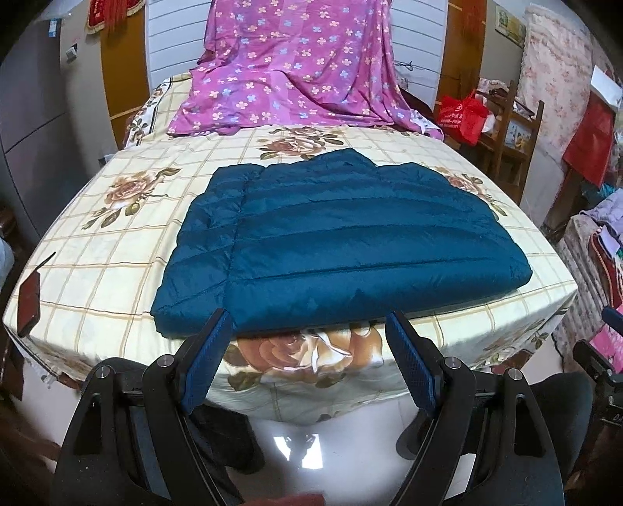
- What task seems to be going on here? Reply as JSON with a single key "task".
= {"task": "folding a quilted jacket or similar padded item on a bed"}
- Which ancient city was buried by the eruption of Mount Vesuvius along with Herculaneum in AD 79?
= Pompeii
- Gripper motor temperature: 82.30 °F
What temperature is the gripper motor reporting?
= The gripper motor is reporting 82.30 °F.
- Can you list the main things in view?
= Bed, folded padded item, floral cloths, phone-like object, chair, red bag, grippers
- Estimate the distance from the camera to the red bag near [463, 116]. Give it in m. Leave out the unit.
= 0.986
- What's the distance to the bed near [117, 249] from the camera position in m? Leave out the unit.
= 0.342
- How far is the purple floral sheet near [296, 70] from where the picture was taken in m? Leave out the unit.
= 0.895
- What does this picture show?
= A pair of black grippers with blue pads is held in front of a bed with a rose-patterned sheet, where a padded, quilted item lies in a cluttered room.
